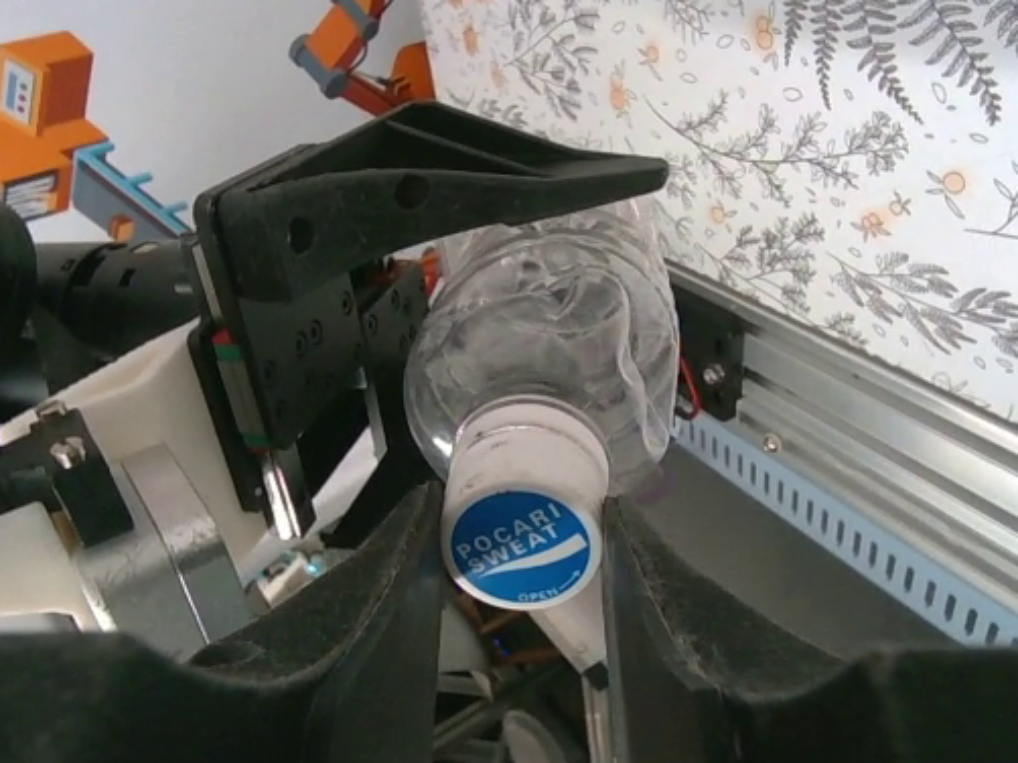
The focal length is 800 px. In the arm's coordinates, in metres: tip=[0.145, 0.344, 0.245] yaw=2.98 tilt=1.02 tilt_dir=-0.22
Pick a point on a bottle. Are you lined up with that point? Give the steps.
Bottle: pixel (542, 364)
Where the gripper would land if lowered straight down: (601, 465)
Gap right in the image: about -0.026 m
Gap up in the image: about 0.005 m
Image right, in the arm's axes = (cos(yaw), sin(yaw)) = (cos(2.98), sin(2.98)) = (-0.987, 0.161)
Image up, in the arm's axes = (-sin(yaw), cos(yaw)) = (-0.161, -0.987)
Move = gap right * image right + gap up * image up = -0.026 * (-0.987, 0.161) + 0.005 * (-0.161, -0.987) = (0.025, -0.009) m
Goal = tip + move = (0.145, 0.344) + (0.025, -0.009) = (0.170, 0.335) m
Distance to move = sqrt(0.025^2 + (-0.009)^2) = 0.027 m
Lined up (within 0.02 m)? 0.027 >= 0.02, so no
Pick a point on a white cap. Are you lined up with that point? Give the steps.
White cap: pixel (528, 463)
Where the gripper would land if lowered straight down: (601, 465)
Gap right in the image: about 0.003 m
Gap up in the image: about 0.016 m
Image right, in the arm's axes = (cos(yaw), sin(yaw)) = (cos(2.98), sin(2.98)) = (-0.987, 0.161)
Image up, in the arm's axes = (-sin(yaw), cos(yaw)) = (-0.161, -0.987)
Move = gap right * image right + gap up * image up = 0.003 * (-0.987, 0.161) + 0.016 * (-0.161, -0.987) = (-0.006, -0.015) m
Goal = tip + move = (0.145, 0.344) + (-0.006, -0.015) = (0.139, 0.329) m
Distance to move = sqrt((-0.006)^2 + (-0.015)^2) = 0.016 m
Lined up (within 0.02 m)? 0.016 < 0.02, so yes
